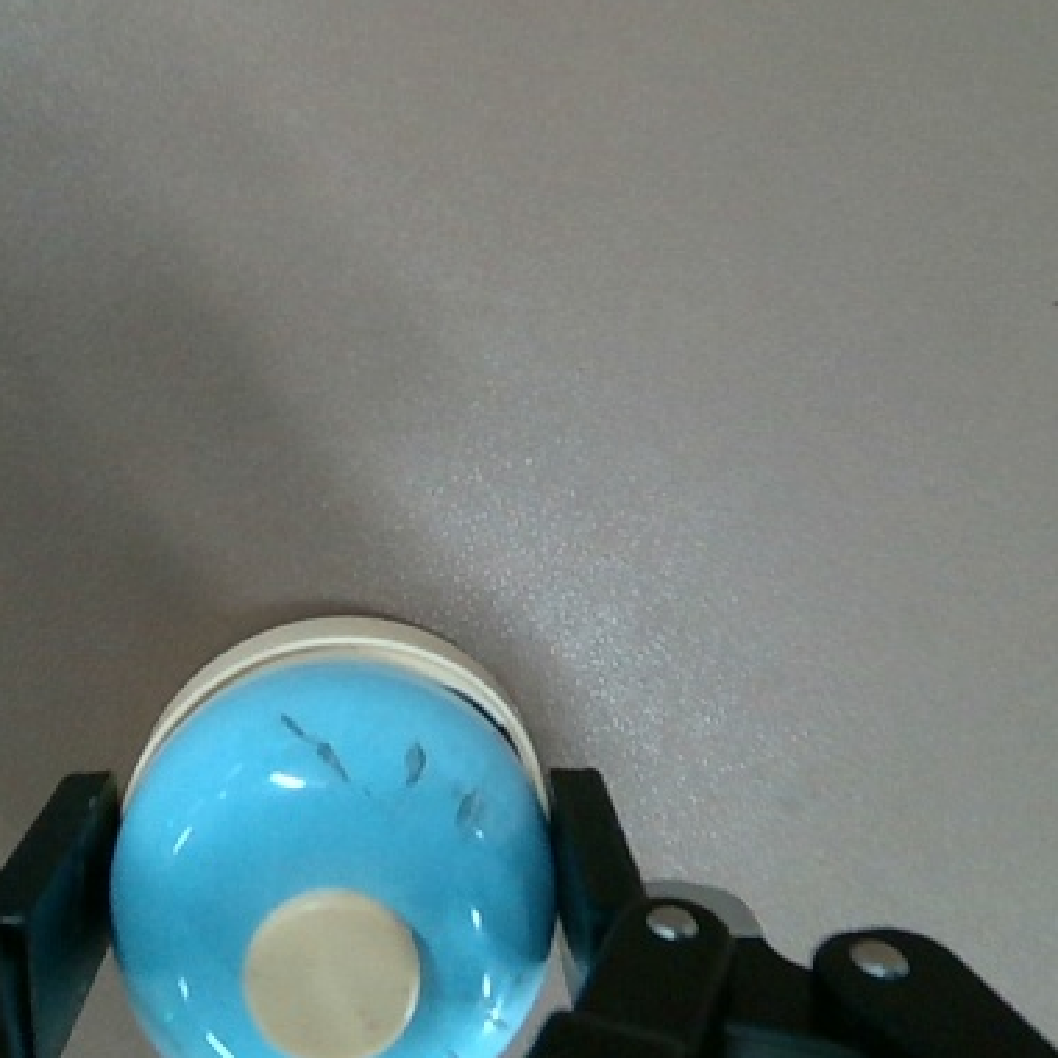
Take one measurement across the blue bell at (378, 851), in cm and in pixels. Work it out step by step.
Actual span ≈ 5.3 cm
Opposite edges: (115, 851), (549, 851)
Span in pixels = 549 - 115 = 434 px
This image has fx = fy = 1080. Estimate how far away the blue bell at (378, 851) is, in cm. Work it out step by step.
Depth = focal length × actual span / span in pixels = 1080 × 5.3 / 434 = 13.2 cm
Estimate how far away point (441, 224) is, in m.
0.16
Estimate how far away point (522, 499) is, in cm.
16.4
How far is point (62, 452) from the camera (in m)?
0.16
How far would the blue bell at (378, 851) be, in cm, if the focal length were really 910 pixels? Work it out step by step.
Depth = focal length × actual span / span in pixels = 910 × 5.3 / 434 = 11.1 cm
